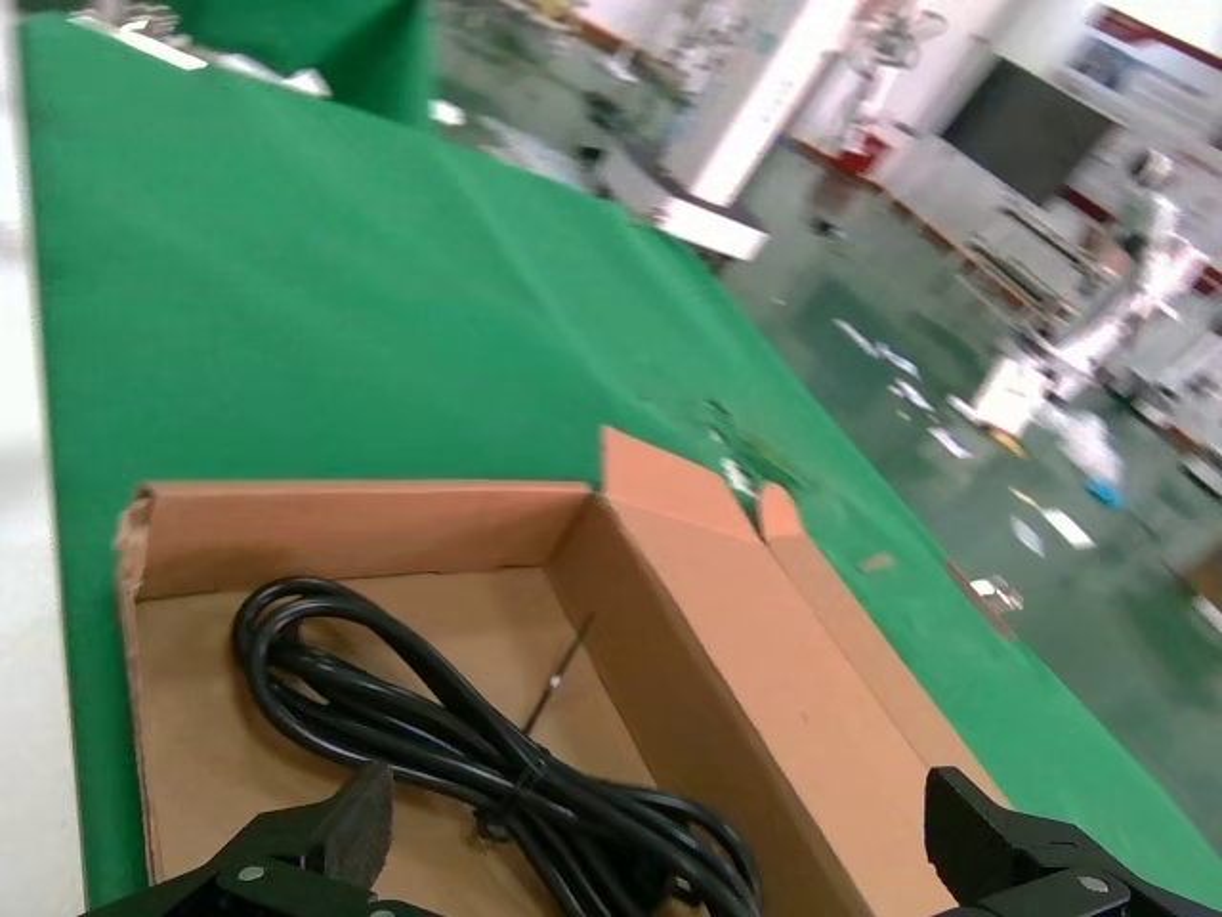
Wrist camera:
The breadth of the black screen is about eighty-six centimetres.
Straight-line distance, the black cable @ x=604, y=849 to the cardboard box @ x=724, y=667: nine centimetres.
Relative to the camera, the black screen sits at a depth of four hundred ninety-eight centimetres.
